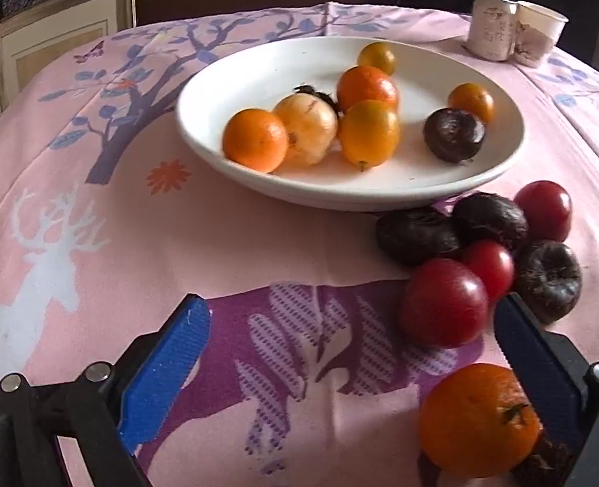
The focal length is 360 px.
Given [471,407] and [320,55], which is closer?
[471,407]

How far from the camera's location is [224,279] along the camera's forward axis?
176 millimetres

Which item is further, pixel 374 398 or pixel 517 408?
pixel 374 398

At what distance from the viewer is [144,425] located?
0.073 metres

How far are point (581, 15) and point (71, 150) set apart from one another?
1.679m

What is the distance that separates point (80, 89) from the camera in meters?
0.339

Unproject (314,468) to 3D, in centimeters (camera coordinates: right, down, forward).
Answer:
(0.3, 8.6, 11.7)

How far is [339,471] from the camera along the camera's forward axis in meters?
0.115

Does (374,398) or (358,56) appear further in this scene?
(358,56)

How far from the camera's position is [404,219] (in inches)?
6.40

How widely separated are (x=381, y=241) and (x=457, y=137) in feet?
0.307

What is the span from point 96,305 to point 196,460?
95mm

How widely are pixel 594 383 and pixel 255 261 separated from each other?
0.512 feet

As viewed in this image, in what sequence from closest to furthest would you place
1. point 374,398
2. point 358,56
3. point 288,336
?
point 374,398 < point 288,336 < point 358,56

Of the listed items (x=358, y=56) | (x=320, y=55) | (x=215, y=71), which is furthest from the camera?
(x=320, y=55)

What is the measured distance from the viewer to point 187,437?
12.5cm

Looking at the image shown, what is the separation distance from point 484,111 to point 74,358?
29.6 cm

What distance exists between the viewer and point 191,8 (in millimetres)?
910

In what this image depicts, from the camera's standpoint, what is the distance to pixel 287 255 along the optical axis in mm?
184

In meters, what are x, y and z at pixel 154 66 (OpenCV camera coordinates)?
(-0.180, -0.201, 0.361)

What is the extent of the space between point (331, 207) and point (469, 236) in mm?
68

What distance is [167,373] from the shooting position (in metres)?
0.089

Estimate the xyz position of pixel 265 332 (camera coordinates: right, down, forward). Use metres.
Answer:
(-0.016, 0.040, 0.158)
